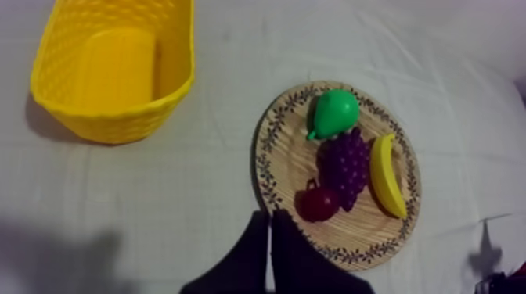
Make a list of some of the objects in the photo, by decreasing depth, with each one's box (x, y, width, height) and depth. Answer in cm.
- yellow banana: [370, 134, 37, 84], 45.7 cm
- green pear: [308, 89, 51, 51], 44.9 cm
- round wooden plate: [253, 81, 168, 190], 44.1 cm
- purple grape bunch: [318, 127, 52, 85], 43.3 cm
- yellow plastic basket: [31, 0, 164, 144], 40.1 cm
- red cherry: [297, 187, 43, 35], 40.0 cm

